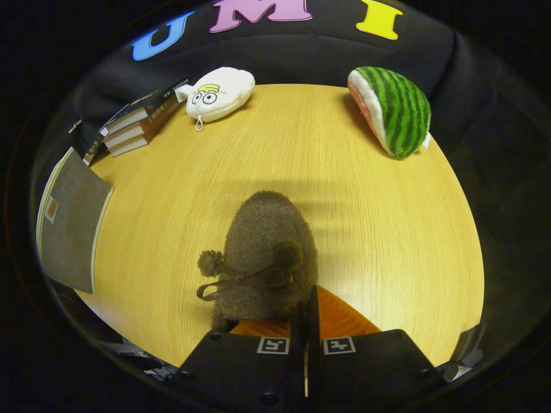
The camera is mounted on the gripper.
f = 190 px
Of the white plush toy located at <221, 93> and the spot at pixel <247, 237>, the shallower in depth is the spot at pixel <247, 237>.
Of the spot at pixel <212, 319> and the fuzzy brown shoe located at <266, 252>, the lower depth value goes to the fuzzy brown shoe located at <266, 252>.
Of the watermelon plush located at <395, 109> and the spot at pixel <397, 149>, the one in front from the camera's view is the watermelon plush located at <395, 109>.
When the wooden table located at <383, 229> and the spot at pixel <271, 94> are compared by camera distance, the farther is the spot at pixel <271, 94>.
The spot at pixel <423, 209> sits 21 cm from the camera.
